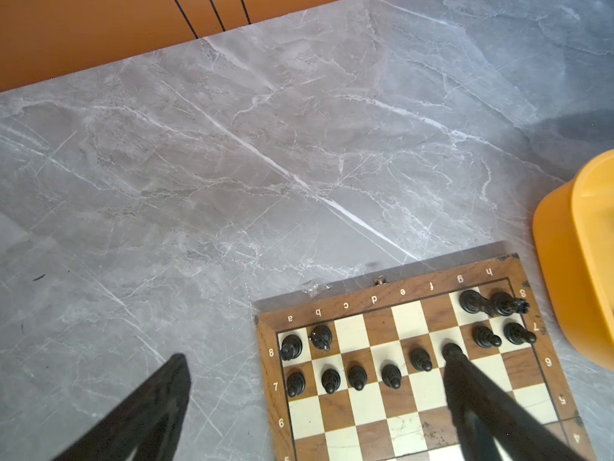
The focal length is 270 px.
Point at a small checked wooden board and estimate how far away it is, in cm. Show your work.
Position in the image: (374, 423)
Edge pixels: (268, 412), (556, 356)
Size in pixels = sqrt((556 - 268)^2 + (412 - 356)^2) = 293 px
Real size ≈ 23.8 cm
Distance = focal length * real size / size in pixels = 270 * 23.8 / 293 = 21.9 cm
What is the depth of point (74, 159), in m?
0.317
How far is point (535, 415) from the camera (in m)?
0.209
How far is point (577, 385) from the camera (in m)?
0.225
